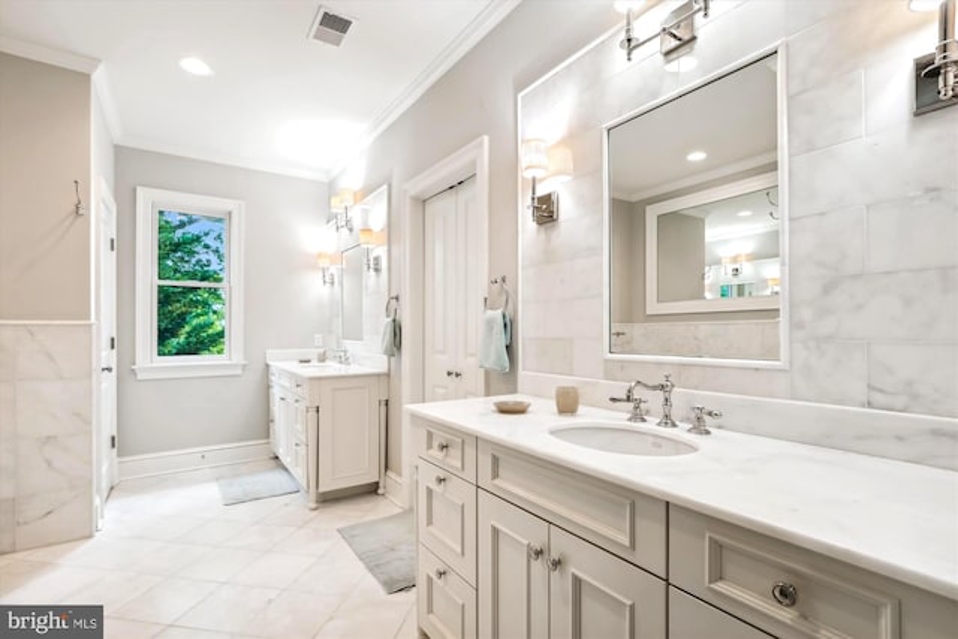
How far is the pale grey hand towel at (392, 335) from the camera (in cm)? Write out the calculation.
Endpoints: (393, 318), (391, 357)
Real size ~ 27.5 cm
Size in pixels = sqrt((393 - 391)**2 + (357 - 318)**2) = 39 px
Focal length ~ 460 px
Depth = focal length * real size / size in pixels = 460 * 27.5 / 39 = 324.4 cm
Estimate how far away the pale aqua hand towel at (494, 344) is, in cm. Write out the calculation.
Endpoints: (495, 309), (494, 371)
Real size ~ 29.7 cm
Size in pixels = sqrt((495 - 494)**2 + (371 - 309)**2) = 62 px
Depth = focal length * real size / size in pixels = 460 * 29.7 / 62 = 220.4 cm
